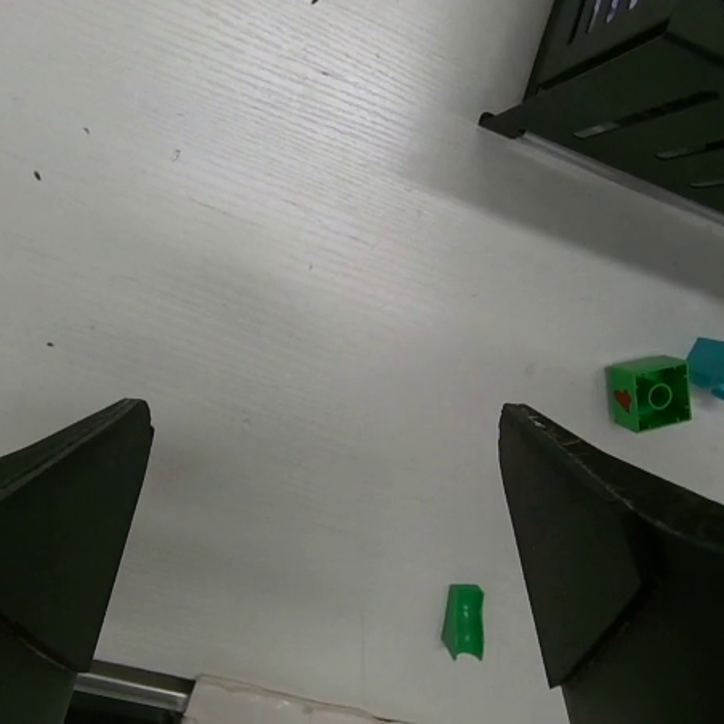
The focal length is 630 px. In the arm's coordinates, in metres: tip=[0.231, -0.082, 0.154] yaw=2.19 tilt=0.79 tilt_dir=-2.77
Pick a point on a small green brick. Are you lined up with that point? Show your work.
Small green brick: at (649, 388)
Where the gripper would land, going straight down: (261, 342)
Offset right in the picture ≈ 0.189 m
Offset up in the picture ≈ -0.026 m
Picture right, in the arm's axes = (cos(yaw), sin(yaw)) = (cos(2.19), sin(2.19)) = (-0.580, 0.814)
Picture up, in the arm's axes = (-sin(yaw), cos(yaw)) = (-0.814, -0.580)
Move = offset right × picture right + offset up × picture up = 0.189 × (-0.580, 0.814) + (-0.026) × (-0.814, -0.580) = (-0.088, 0.169) m
Target = tip + move = (0.231, -0.082) + (-0.088, 0.169) = (0.143, 0.087) m
Length of the move = √((-0.088)² + 0.169²) = 0.191 m
Lined up (within 0.02 m)? 0.191 ≥ 0.02, so no
